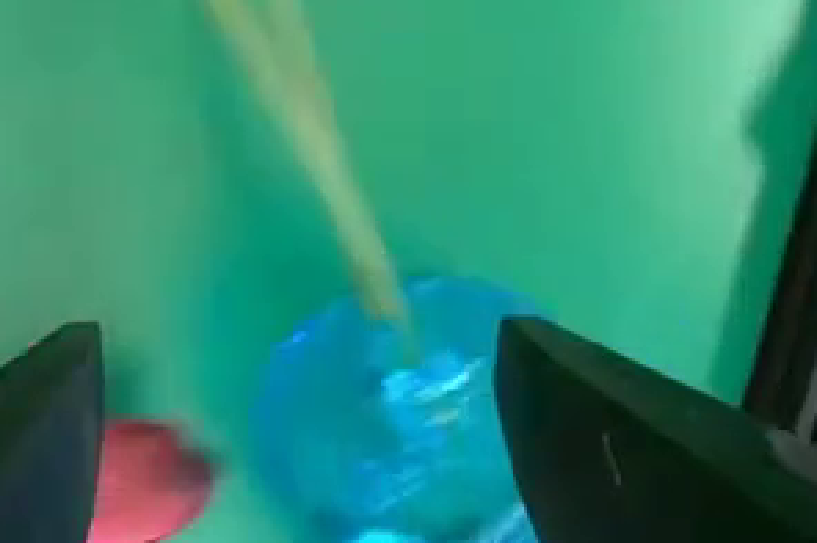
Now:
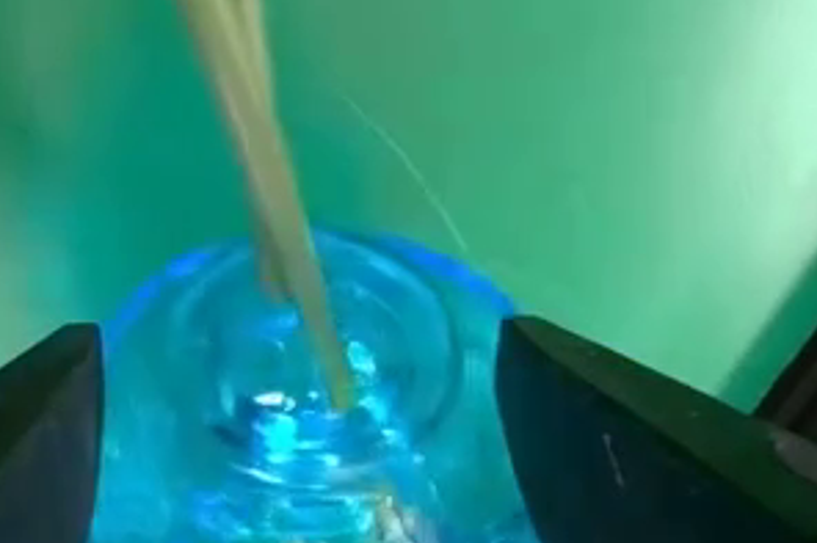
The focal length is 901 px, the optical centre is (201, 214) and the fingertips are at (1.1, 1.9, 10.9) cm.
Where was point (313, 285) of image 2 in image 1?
[397, 303]
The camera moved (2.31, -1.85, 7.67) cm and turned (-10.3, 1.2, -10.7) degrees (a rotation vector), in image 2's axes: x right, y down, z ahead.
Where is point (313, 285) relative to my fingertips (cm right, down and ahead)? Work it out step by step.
In image 1: (397, 303)
Lens distortion: small
With the camera's turn undone = (397, 303) rotated by (10.3, -1.2, 10.7) degrees = (372, 174)
Disparity in y = 174 - 285 = -111 px
Pixels from centre = 174 - 214 = -40 px
Depth = (focal length · move down - pixels from centre · move ahead) / disparity = (901 · (-1.85) - (-40) · 7.67) / (-111) = (-1666.85 - (-306.8)) / (-111) = -1360.05 / (-111) = 12.3 cm
Right of the camera = (x - centre x) · depth / focal length = (313 - 201) · 12.3 / 901 = 1.5 cm
Down from the camera = (y - centre y) · depth / focal length = (285 - 214) · 12.3 / 901 = 1.0 cm
Offset = (right, down, depth) - fingertips = (1.5, 1.0, 12.3) - (1.1, 1.9, 10.9) = (0.4, -0.9, 1.4) cm
Between the fingers? no
